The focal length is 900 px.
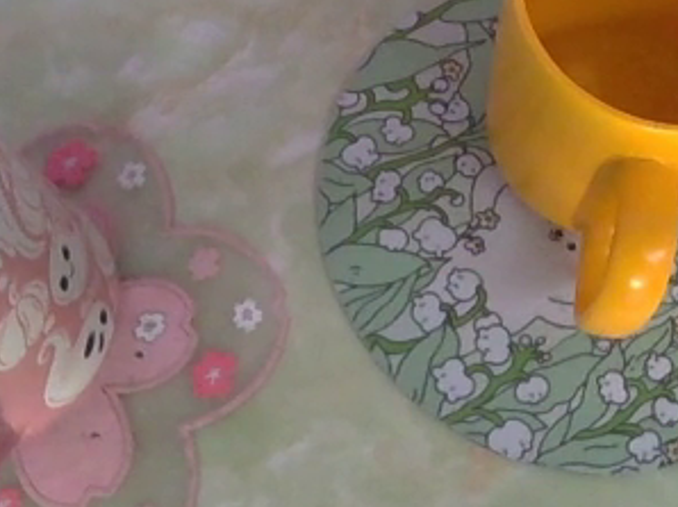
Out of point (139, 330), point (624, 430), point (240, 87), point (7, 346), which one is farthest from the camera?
point (240, 87)

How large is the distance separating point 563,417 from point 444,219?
7.4 centimetres

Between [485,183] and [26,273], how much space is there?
15.0 centimetres

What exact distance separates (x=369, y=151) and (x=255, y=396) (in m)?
0.090

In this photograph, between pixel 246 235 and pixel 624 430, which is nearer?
pixel 624 430

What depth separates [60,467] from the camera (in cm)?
28.8

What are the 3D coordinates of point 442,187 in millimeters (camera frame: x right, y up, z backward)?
(35, 23, -301)

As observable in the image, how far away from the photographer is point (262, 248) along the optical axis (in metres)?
0.303

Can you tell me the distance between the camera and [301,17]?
326 mm

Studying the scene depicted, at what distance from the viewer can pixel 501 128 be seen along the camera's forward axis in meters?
0.263

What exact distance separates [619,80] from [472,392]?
4.66 inches

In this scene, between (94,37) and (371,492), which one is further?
(94,37)

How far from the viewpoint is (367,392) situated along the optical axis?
0.942 ft

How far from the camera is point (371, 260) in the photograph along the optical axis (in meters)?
0.296

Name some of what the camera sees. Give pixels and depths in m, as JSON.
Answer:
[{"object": "yellow cup", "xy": [663, 46], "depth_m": 0.289}, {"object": "pink flower coaster", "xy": [174, 321], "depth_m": 0.297}, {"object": "round floral coaster", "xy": [460, 298], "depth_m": 0.290}]

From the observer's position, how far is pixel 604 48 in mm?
297

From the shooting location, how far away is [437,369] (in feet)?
0.935

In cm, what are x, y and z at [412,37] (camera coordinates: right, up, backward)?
(2.7, 7.8, -31.8)
